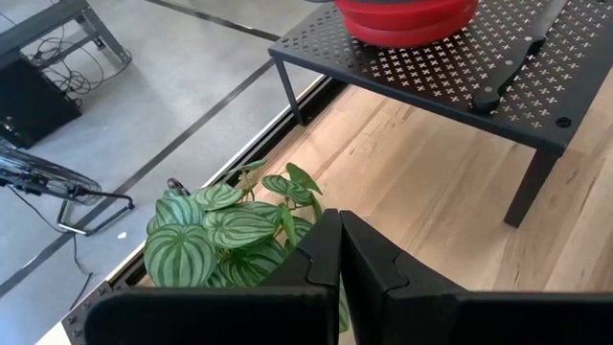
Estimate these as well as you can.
Operator: How much distance separates the camera from point 352,257?
Robot: 8.1 cm
Operator: Determine whether point 125,153 is positioned farther from the camera than point 438,88. Return a boolean.
Robot: true
Operator: Is point 416,68 farther from the camera than point 249,67, or is it the other way around?
Robot: point 249,67
